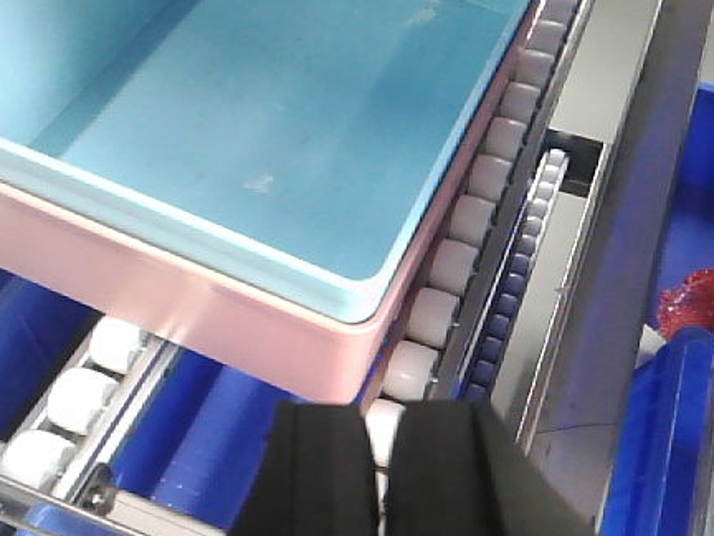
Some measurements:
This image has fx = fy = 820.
| the spot at pixel (501, 10) z-depth | 52.3 cm |
| lens-to-spot at pixel (108, 526) distance | 38.4 cm |
| depth of the spot at pixel (217, 260) | 31.6 cm |
| the spot at pixel (334, 230) depth from viewpoint | 42.4 cm |
| distance camera to the spot at pixel (372, 248) | 41.9 cm |
